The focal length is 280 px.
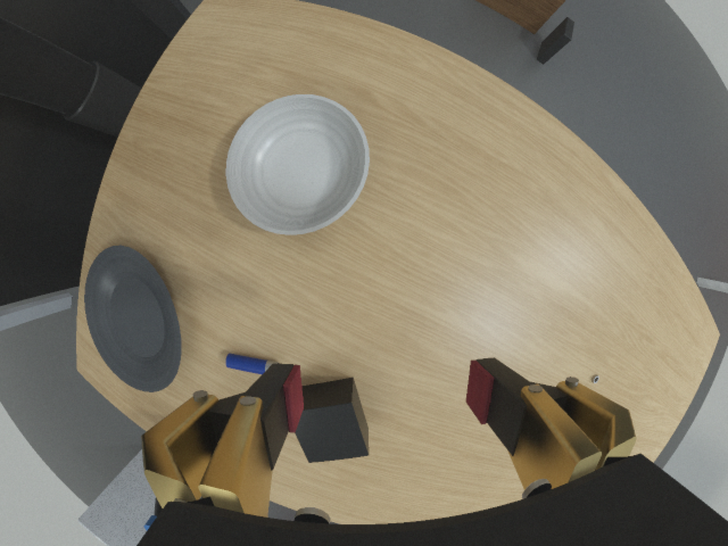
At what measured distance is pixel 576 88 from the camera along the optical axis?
0.98m

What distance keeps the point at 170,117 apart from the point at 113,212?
123mm

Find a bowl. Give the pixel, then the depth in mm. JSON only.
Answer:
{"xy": [297, 164], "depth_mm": 220}

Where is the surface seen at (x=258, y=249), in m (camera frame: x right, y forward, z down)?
(-0.091, 0.233, -0.020)

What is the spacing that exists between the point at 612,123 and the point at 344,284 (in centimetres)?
181.9

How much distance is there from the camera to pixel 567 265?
0.23 meters

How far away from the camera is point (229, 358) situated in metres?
0.23

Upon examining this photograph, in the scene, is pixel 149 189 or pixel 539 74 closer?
pixel 149 189

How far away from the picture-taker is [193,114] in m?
0.21

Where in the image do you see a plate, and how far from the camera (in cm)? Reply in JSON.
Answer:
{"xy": [132, 319], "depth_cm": 23.8}

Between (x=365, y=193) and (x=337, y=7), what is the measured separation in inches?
55.59

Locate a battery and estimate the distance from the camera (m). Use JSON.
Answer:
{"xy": [248, 363], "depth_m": 0.233}

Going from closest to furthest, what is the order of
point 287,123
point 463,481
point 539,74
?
point 287,123
point 463,481
point 539,74

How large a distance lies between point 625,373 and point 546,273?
0.23 meters

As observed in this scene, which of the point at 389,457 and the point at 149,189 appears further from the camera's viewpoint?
the point at 389,457

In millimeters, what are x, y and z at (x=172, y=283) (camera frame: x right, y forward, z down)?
(-189, 237, 11)

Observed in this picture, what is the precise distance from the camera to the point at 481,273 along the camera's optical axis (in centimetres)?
23.6

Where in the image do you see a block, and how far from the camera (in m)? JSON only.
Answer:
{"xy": [332, 422], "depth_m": 0.208}

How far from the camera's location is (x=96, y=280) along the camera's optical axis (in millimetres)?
220

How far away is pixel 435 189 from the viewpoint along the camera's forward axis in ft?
0.74

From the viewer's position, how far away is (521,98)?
21.4 centimetres
